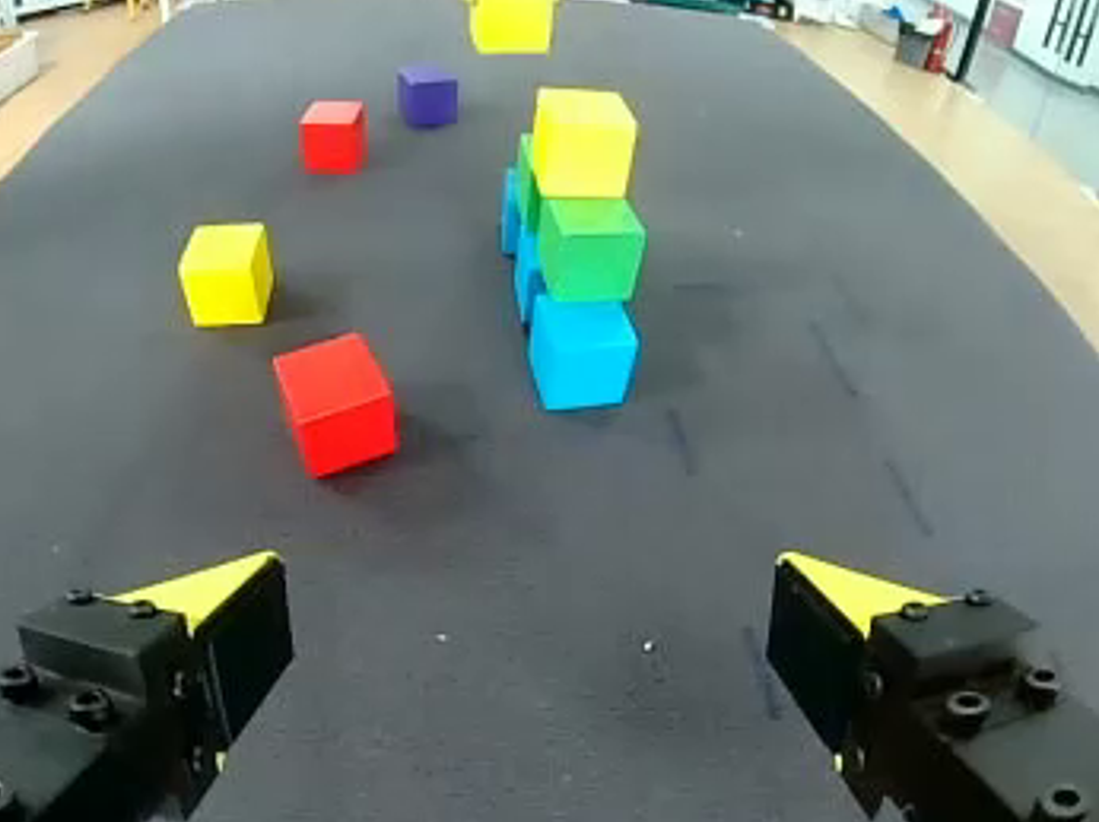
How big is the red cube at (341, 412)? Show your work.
Actual span ≈ 4.0 cm
Opposite edges: (318, 343), (359, 463)
Span in pixels = √((359 − 318)² + (463 − 343)²) = 127 px
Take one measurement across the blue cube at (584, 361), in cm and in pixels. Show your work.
Actual span ≈ 3.7 cm
Opposite edges: (584, 306), (584, 407)
Span in pixels = 407 − 306 = 101 px
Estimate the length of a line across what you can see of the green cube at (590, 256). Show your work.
Actual span ≈ 3.4 cm
Opposite edges: (590, 201), (590, 299)
Span in pixels = 299 − 201 = 98 px
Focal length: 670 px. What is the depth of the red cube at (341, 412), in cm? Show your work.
Depth = focal length × actual span ÷ span in pixels = 670 × 4.0 ÷ 127 = 21.1 cm
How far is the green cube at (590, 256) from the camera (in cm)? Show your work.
Depth = focal length × actual span ÷ span in pixels = 670 × 3.4 ÷ 98 = 23.2 cm
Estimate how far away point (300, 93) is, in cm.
42.7
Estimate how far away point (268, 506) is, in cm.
19.2
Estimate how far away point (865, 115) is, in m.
0.530
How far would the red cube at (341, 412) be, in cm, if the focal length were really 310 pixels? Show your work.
Depth = focal length × actual span ÷ span in pixels = 310 × 4.0 ÷ 127 = 9.8 cm
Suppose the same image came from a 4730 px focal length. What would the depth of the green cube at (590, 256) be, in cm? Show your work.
Depth = focal length × actual span ÷ span in pixels = 4730 × 3.4 ÷ 98 = 164.1 cm
